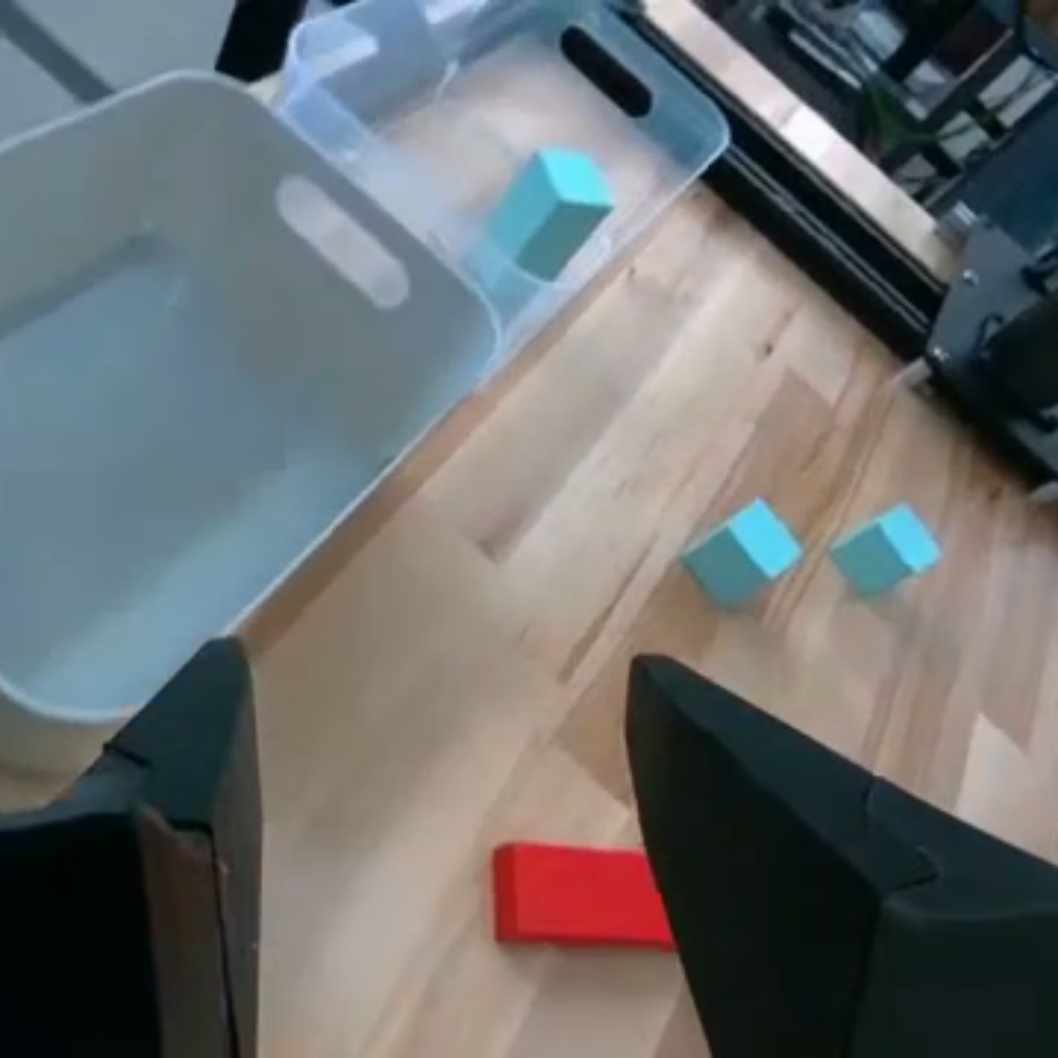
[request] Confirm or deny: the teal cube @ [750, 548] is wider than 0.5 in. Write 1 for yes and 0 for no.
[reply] 1
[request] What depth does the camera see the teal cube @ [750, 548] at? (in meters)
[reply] 0.387 m
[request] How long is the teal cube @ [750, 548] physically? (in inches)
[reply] 1.7 in
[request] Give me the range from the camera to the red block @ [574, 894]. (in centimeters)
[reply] 29.8 cm
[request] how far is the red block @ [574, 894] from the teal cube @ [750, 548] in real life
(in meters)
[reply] 0.163 m
